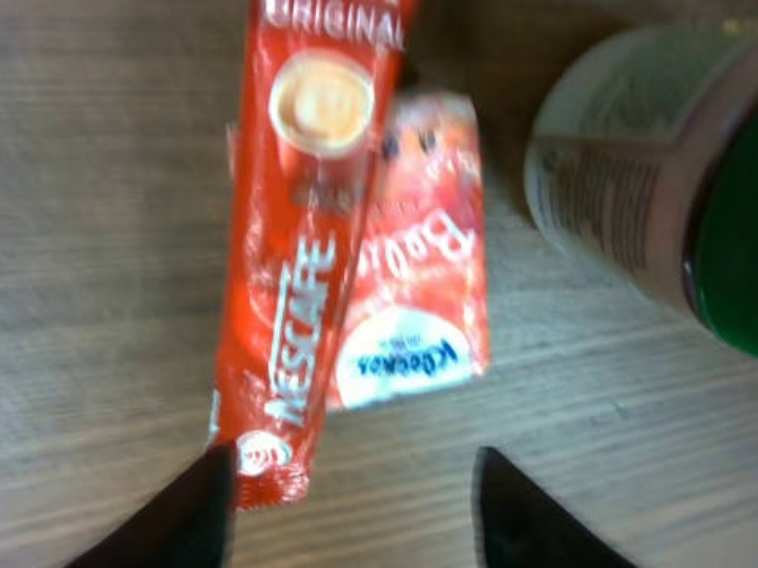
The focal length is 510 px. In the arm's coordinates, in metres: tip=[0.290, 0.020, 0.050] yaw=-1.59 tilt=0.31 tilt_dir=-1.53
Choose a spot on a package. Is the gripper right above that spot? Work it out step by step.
Package: at (414, 347)
Where the gripper would land: (321, 394)
Gap right in the image: about 0.022 m
Gap up in the image: about 0.008 m
Image right, in the arm's axes = (cos(yaw), sin(yaw)) = (cos(-1.59), sin(-1.59)) = (-0.019, -1.000)
Image up, in the arm's axes = (-sin(yaw), cos(yaw)) = (1.000, -0.019)
Move = gap right * image right + gap up * image up = 0.022 * (-0.019, -1.000) + 0.008 * (1.000, -0.019) = (0.008, -0.022) m
Target = tip + move = (0.290, 0.020) + (0.008, -0.022) = (0.298, -0.002) m
Length of the move = sqrt(0.008^2 + (-0.022)^2) = 0.023 m
Lined up (within 0.02 m)? 0.023 >= 0.02, so no
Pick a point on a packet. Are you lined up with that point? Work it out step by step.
Packet: at (322, 62)
Where the gripper would land: (321, 394)
Gap right in the image: about 0.001 m
Gap up in the image: about 0.070 m
Image right, in the arm's axes = (cos(yaw), sin(yaw)) = (cos(-1.59), sin(-1.59)) = (-0.019, -1.000)
Image up, in the arm's axes = (-sin(yaw), cos(yaw)) = (1.000, -0.019)
Move = gap right * image right + gap up * image up = 0.001 * (-0.019, -1.000) + 0.070 * (1.000, -0.019) = (0.070, -0.002) m
Target = tip + move = (0.290, 0.020) + (0.070, -0.002) = (0.360, 0.018) m
Length of the move = sqrt(0.070^2 + (-0.002)^2) = 0.070 m
Lined up (within 0.02 m)? 0.070 >= 0.02, so no
